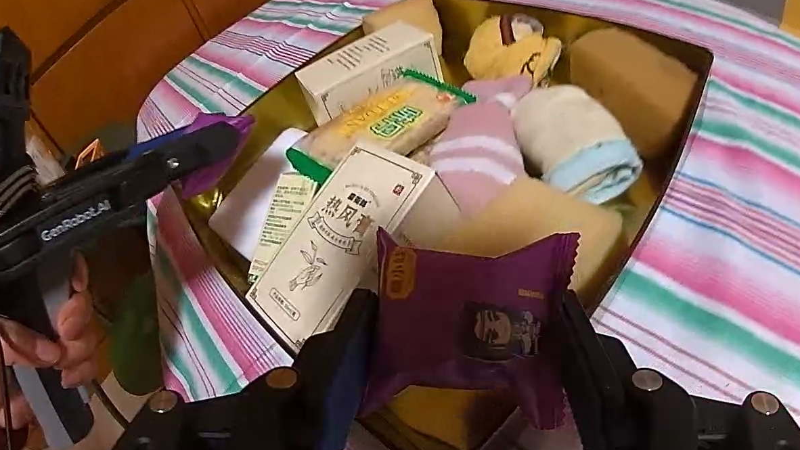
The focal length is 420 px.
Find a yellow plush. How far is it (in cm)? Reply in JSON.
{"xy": [506, 46], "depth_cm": 27.8}
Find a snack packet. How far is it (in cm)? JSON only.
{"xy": [457, 321], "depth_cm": 9.8}
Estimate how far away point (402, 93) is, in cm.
25.5
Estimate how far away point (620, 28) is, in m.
0.246
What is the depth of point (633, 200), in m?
0.223
